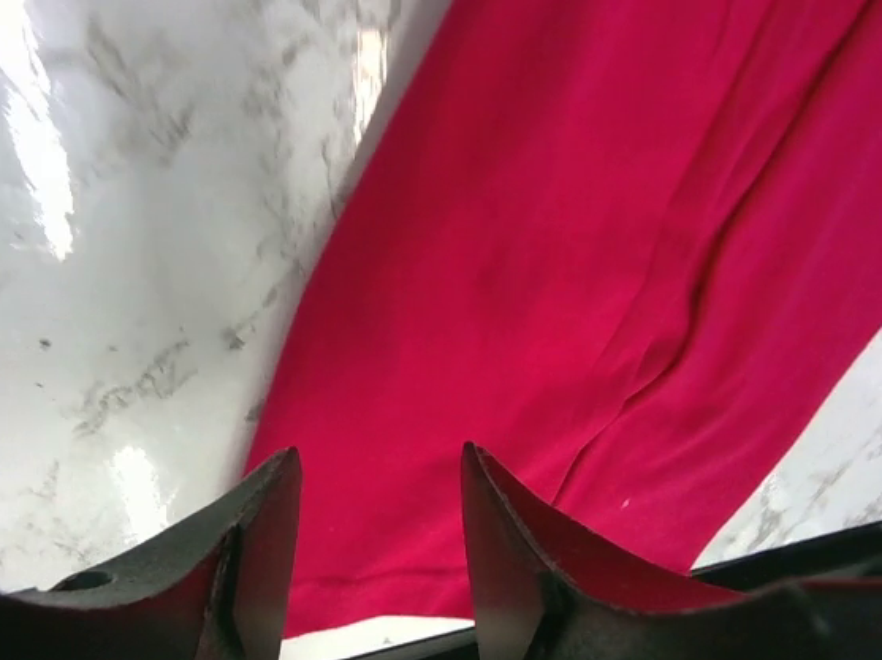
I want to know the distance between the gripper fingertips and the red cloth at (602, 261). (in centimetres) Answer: About 8.8cm.
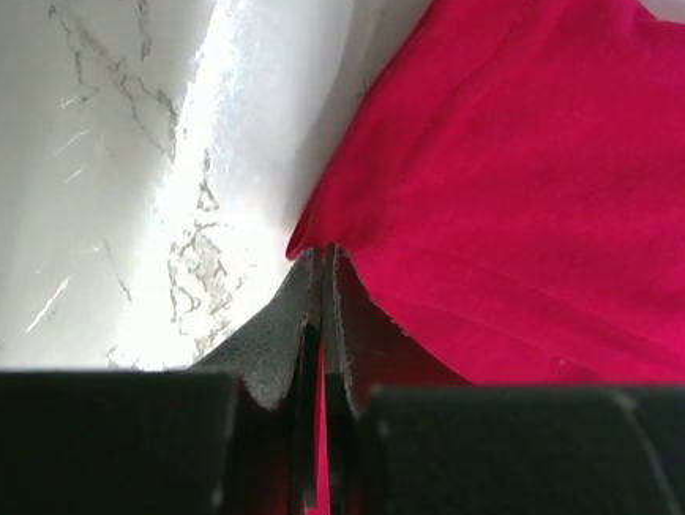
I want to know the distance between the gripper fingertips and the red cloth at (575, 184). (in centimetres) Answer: About 6.5cm.
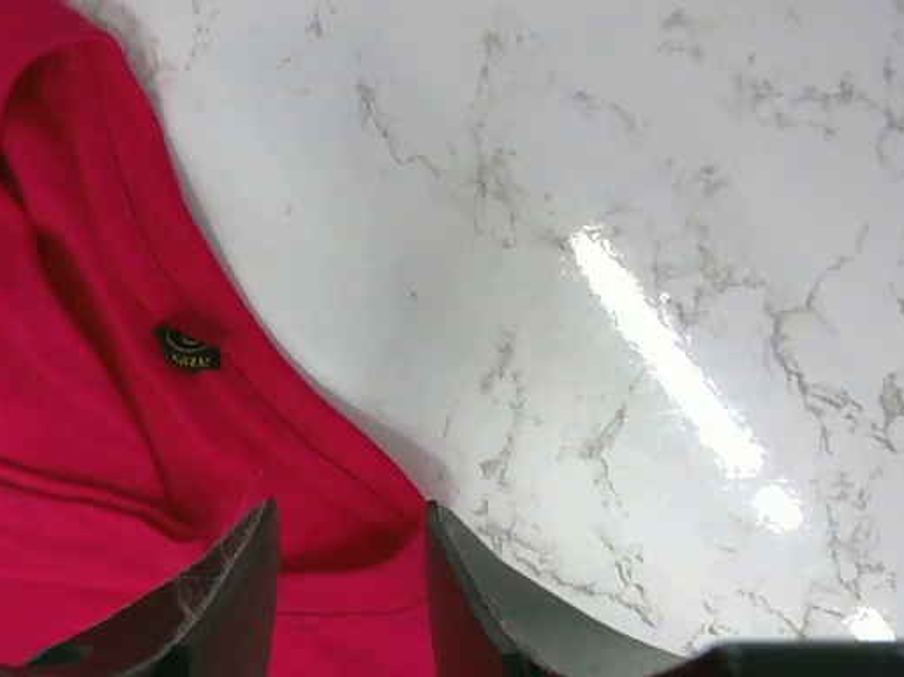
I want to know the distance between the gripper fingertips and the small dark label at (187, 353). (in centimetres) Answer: About 6.8cm.
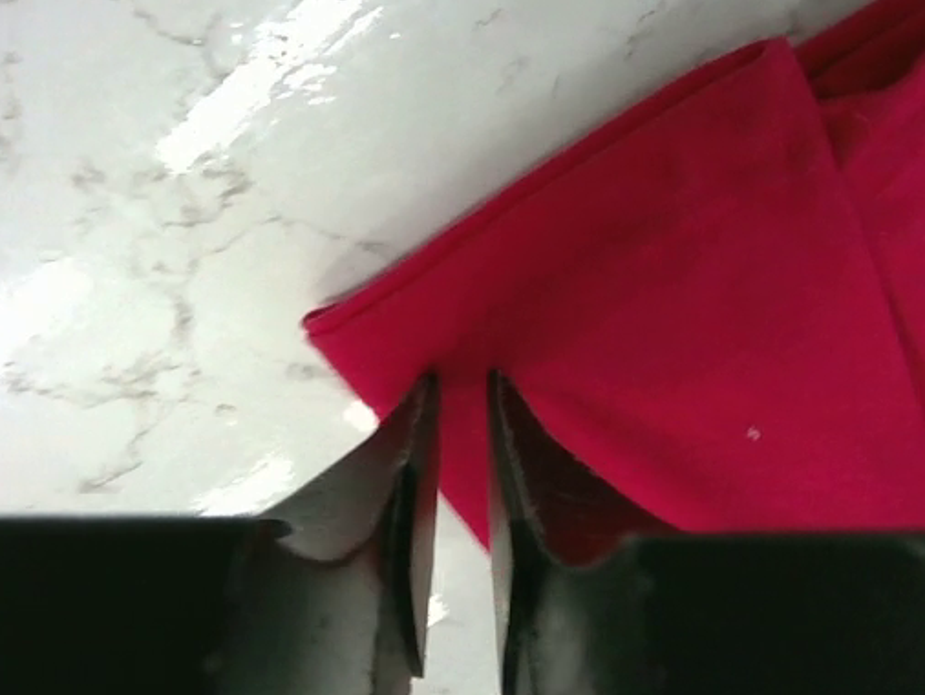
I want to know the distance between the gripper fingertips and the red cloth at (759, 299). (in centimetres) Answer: About 6.3cm.
